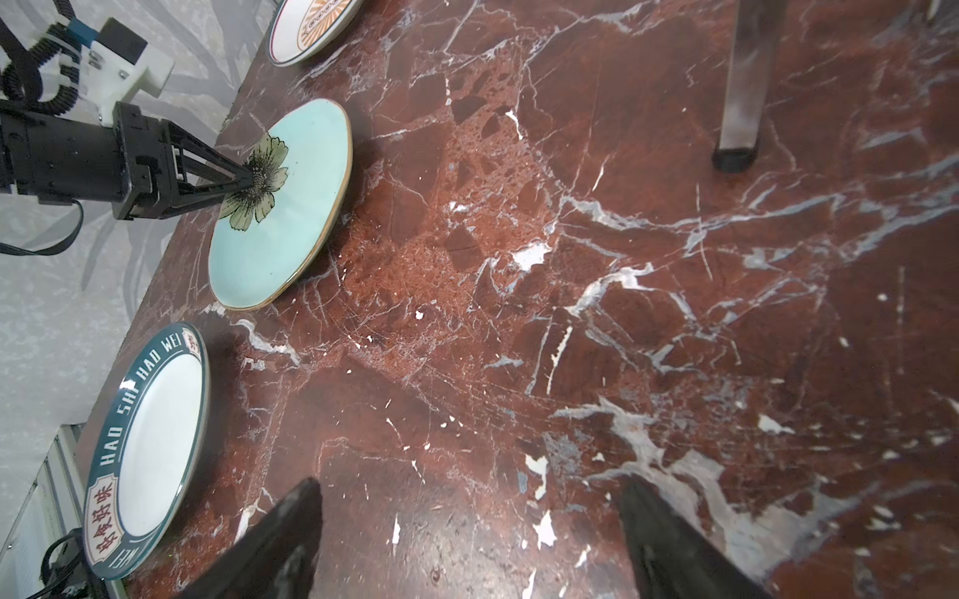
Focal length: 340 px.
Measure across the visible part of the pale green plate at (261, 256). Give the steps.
Real size: about 19.2 cm
Edge pixels: (226, 306), (340, 106)
Apparent size = sqrt((340 - 226)^2 + (306 - 106)^2) = 230 px
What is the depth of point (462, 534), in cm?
16.4
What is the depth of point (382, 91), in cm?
30.8
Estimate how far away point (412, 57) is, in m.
0.30
